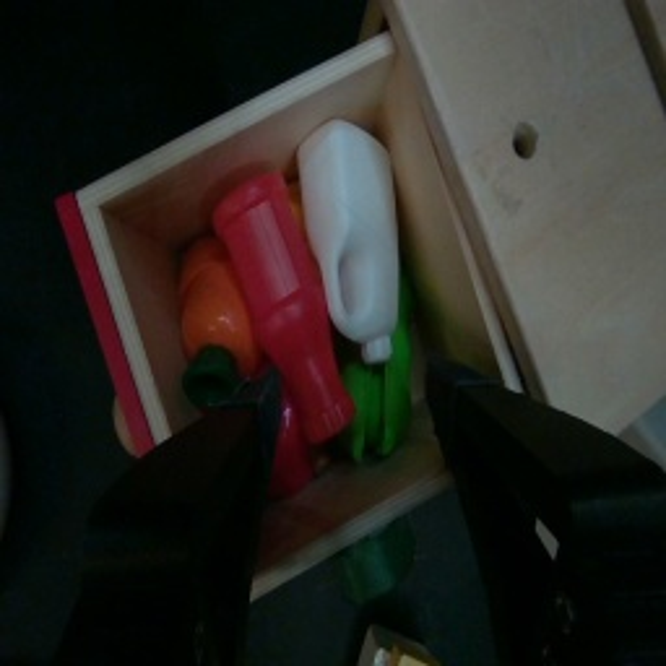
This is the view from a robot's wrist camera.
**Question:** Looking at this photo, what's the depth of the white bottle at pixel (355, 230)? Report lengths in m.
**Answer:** 0.150 meters

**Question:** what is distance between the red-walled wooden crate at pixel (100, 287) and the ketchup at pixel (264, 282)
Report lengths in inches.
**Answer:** 2.0 inches

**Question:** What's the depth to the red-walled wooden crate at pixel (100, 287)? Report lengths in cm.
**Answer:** 12.6 centimeters

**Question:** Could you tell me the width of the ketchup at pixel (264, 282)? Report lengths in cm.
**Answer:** 2.7 centimeters

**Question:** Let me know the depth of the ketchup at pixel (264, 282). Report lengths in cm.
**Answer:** 14.4 centimeters

